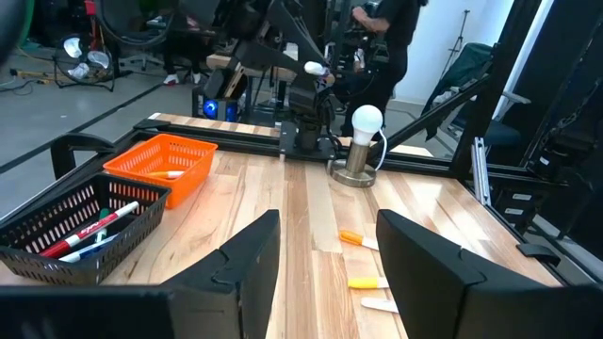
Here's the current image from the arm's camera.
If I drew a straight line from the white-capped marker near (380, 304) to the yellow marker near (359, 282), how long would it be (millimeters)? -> 35 millimetres
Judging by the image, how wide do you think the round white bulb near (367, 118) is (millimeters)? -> 53 millimetres
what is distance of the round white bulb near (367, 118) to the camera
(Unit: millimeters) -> 570 millimetres
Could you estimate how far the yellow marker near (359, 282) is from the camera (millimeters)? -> 373 millimetres
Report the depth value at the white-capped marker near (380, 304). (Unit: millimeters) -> 351 millimetres
